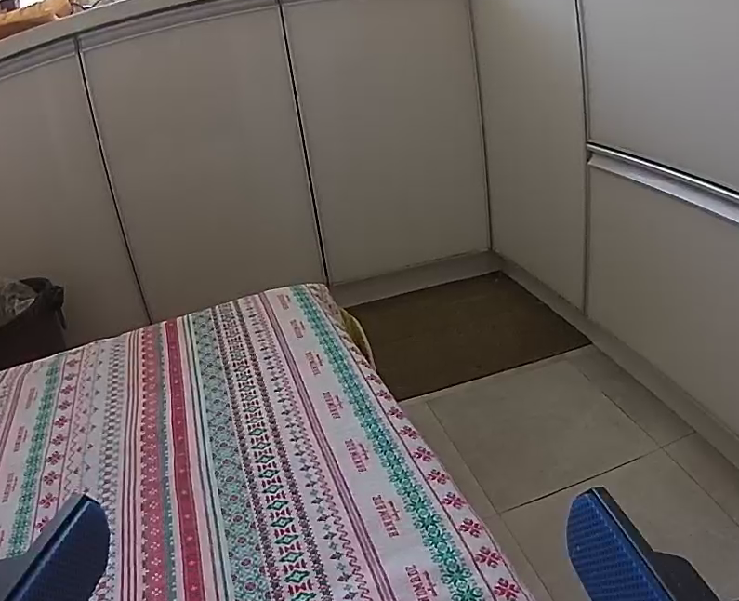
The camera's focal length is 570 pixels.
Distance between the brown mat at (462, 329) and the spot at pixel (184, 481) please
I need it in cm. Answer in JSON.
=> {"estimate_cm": 84.6}
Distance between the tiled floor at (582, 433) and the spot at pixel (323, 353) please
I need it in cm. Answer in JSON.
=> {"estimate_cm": 51.2}
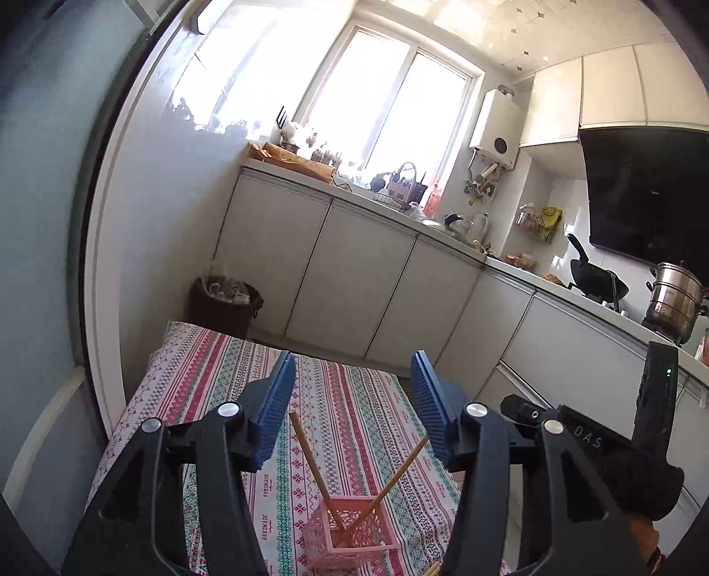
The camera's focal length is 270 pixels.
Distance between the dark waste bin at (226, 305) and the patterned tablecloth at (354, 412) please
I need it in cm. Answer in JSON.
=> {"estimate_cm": 55.9}
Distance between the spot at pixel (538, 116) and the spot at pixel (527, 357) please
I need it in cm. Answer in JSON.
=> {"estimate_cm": 147.0}
